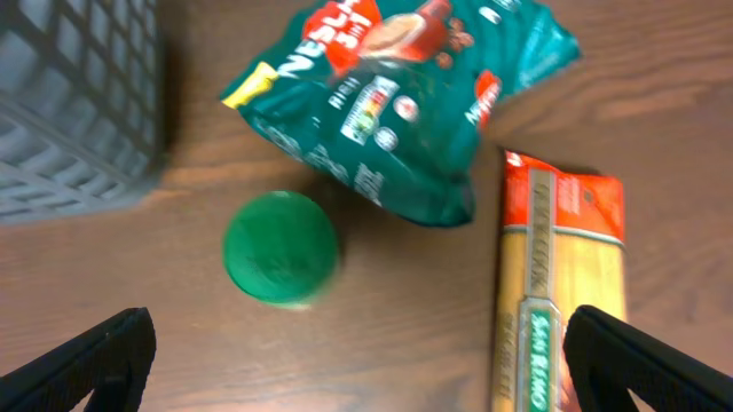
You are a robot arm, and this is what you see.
In an upside-down mirrored copy of this picture, flipped only top to bottom, which half holds the pasta pack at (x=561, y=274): right or left?
Options: right | left
right

Is the pasta pack the wrong answer to 'which is more to the right in this image, the pasta pack or the green lid?'
Options: yes | no
no

